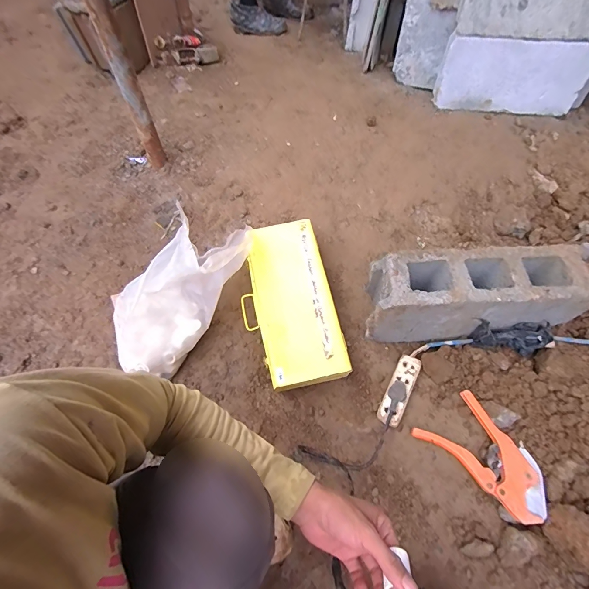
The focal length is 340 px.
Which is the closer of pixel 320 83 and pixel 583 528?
pixel 583 528

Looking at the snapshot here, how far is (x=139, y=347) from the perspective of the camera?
702 millimetres

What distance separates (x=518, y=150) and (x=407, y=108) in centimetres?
36.0

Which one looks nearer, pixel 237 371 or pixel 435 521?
pixel 435 521

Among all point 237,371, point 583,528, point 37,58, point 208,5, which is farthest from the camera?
point 208,5

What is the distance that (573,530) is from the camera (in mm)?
513

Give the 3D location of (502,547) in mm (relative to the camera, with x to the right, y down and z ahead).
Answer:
(345, 419, 559)

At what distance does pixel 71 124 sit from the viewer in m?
1.20

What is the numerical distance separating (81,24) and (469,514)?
1.87 metres

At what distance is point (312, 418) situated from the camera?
2.285ft

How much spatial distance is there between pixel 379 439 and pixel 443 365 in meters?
0.20

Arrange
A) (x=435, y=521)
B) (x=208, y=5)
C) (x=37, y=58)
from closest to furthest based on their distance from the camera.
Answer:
1. (x=435, y=521)
2. (x=37, y=58)
3. (x=208, y=5)

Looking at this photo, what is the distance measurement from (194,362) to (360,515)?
1.650 ft

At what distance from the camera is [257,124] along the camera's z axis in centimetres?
110.0

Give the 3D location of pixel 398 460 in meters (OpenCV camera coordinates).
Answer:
(0.195, 0.312, 0.633)

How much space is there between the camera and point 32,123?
3.991 ft

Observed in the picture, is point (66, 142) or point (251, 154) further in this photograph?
point (66, 142)

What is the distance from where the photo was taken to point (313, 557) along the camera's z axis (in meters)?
0.59

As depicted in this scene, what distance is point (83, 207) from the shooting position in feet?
3.35

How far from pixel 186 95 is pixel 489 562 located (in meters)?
1.52

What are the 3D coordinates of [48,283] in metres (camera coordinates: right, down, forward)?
(-0.646, -0.029, 0.887)

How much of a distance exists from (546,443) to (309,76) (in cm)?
130.1

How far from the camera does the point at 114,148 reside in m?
1.10
